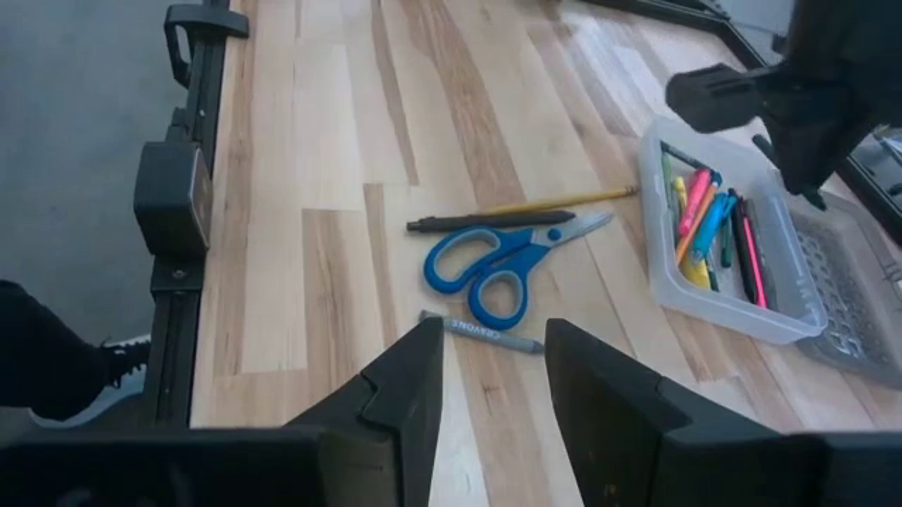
Sighting down the gripper, is the grey pen within 3.9 cm of that line? Reply YES or NO. Answer: NO
Left of the end effector or right of it, where's the scissors? Answer: Right
What's the camera's distance to the scissors (centimetres)? Answer: 34.0 cm
Fingertips: closer than 47 cm to the yellow pencil at column 599, row 196? Reply YES or NO. Answer: YES
how far is the grey pen in front of gripper along the direction its pointing
(Unit: centimetres) Answer: 15.8 cm
